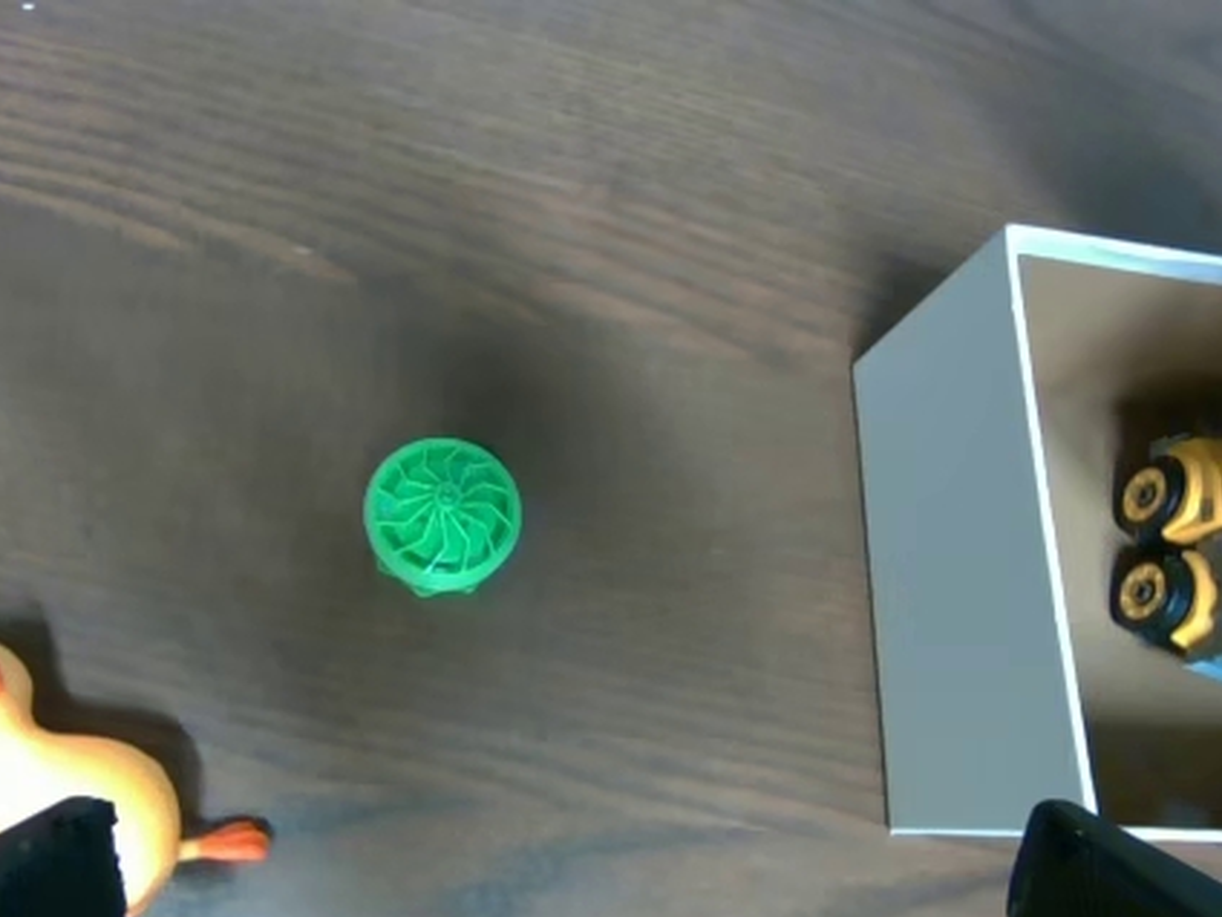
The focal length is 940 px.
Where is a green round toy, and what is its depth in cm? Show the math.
Position in the image: (442, 506)
Edges: (364, 517), (520, 517)
Size in the image = 520 − 364 = 156 px
Real size ≈ 5.1 cm
Depth = focal length × real size ÷ size in the image = 940 × 5.1 ÷ 156 = 30.7 cm
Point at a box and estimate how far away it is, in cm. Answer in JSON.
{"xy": [1082, 341], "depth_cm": 34.5}
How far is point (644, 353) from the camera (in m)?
0.373
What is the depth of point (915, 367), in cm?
34.3
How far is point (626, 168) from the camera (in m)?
0.398
